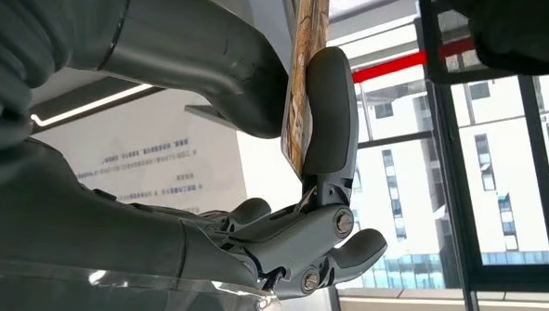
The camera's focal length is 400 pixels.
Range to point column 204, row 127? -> approximately 331 centimetres
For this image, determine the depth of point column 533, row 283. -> approximately 281 centimetres
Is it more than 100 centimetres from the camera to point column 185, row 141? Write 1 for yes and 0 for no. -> 1
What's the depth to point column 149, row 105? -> approximately 369 centimetres
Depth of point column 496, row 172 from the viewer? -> approximately 308 centimetres
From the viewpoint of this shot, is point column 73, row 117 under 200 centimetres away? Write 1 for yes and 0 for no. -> 0
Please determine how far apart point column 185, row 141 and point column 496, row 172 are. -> approximately 257 centimetres
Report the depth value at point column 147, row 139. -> approximately 371 centimetres
